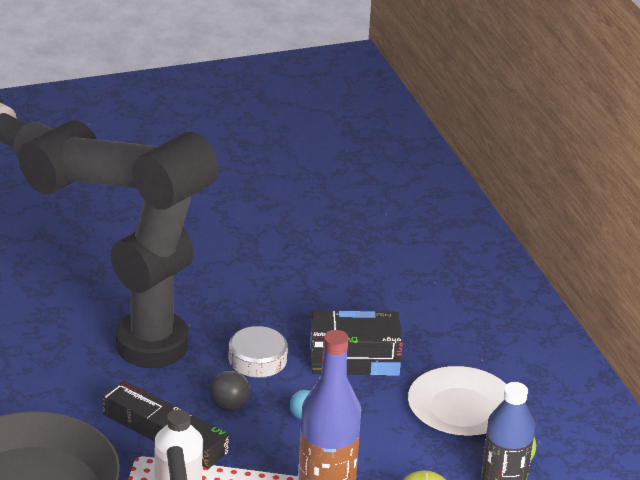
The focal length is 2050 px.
**Question:** Guess how far the bottle near (180, 438) is from the lens. Give it in feet. No need to be exact.
**Answer:** Looks like 9 feet.

**Question:** Where along the depth axis is the spot at pixel (320, 357), counting from the camera? Give it in feet. No need to be exact.
**Answer:** Looks like 10 feet.

**Question:** Straight-line distance, the can near (258, 352) to the plate near (456, 399)? Give it in feet. No need to be exact.
**Answer:** Estimated: 1 foot.

